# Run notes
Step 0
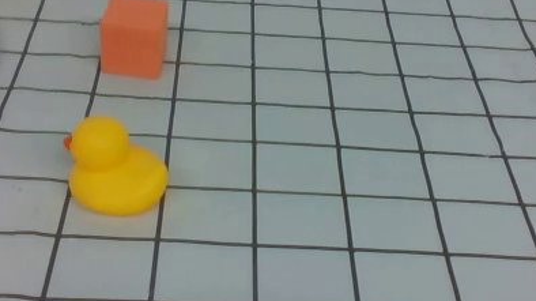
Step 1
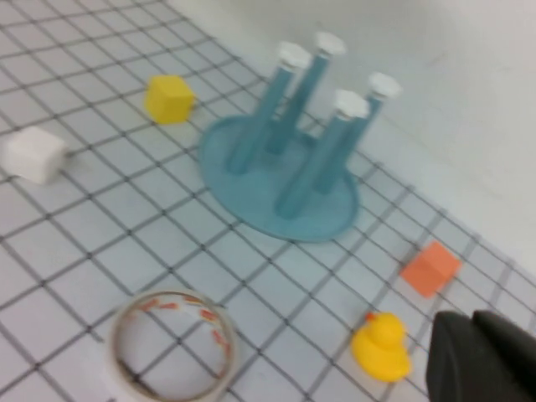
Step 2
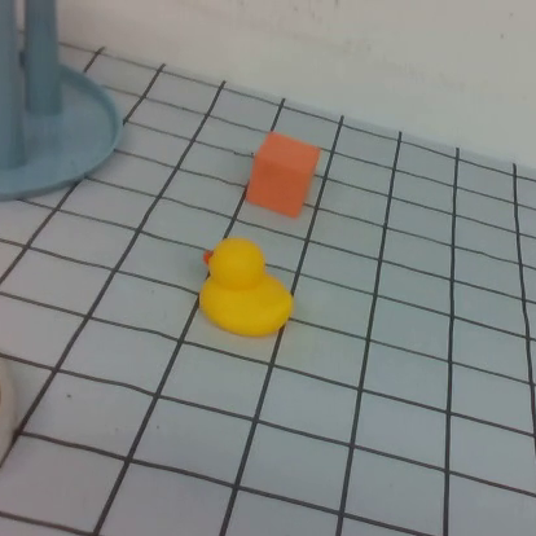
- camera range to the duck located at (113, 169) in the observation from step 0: 0.403m
